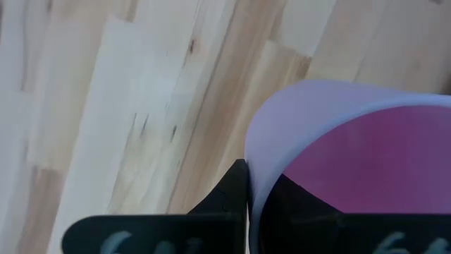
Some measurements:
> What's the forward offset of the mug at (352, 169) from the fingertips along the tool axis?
2.2 cm
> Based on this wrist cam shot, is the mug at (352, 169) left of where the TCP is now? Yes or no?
No
